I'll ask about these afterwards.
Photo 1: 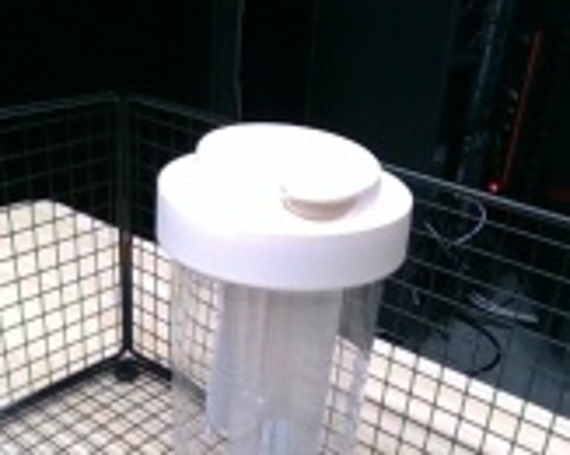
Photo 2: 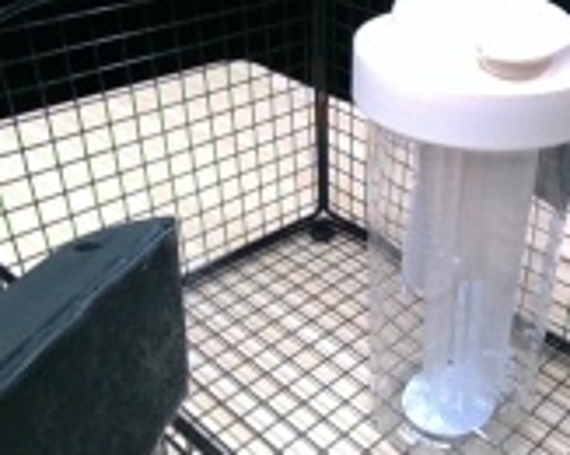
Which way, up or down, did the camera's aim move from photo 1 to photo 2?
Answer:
down
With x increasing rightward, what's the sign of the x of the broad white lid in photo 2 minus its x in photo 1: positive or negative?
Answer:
positive
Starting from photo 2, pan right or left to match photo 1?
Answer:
right
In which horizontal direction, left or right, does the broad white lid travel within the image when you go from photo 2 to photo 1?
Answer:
left
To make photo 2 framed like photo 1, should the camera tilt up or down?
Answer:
up
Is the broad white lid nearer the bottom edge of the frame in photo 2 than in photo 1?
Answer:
no
